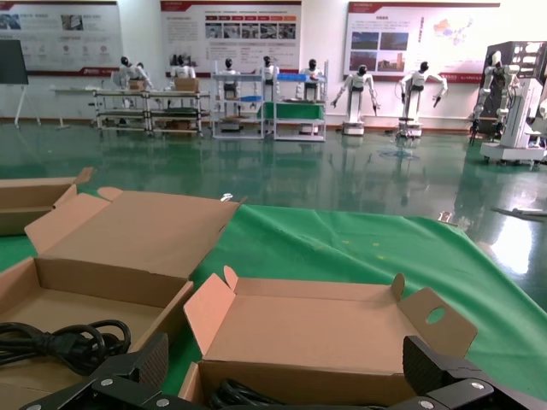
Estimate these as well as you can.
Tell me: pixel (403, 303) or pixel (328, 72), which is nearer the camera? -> It's pixel (403, 303).
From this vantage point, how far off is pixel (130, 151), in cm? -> Looks like 494 cm.
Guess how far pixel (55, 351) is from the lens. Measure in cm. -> The camera is 34 cm from pixel (55, 351).
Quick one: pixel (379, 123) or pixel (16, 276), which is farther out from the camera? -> Pixel (379, 123) lies farther out.
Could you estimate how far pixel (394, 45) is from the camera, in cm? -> About 558 cm.
